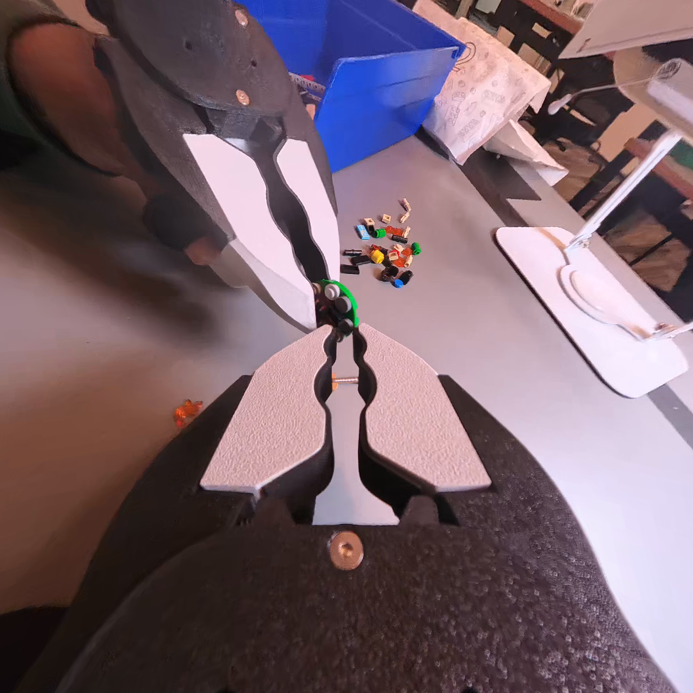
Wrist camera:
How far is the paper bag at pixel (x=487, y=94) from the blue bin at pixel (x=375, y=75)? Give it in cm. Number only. 23.9
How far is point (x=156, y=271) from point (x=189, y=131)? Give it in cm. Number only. 10.7
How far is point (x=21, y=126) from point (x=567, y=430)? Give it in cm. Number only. 40.8
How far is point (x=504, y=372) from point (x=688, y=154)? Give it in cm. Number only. 169.9
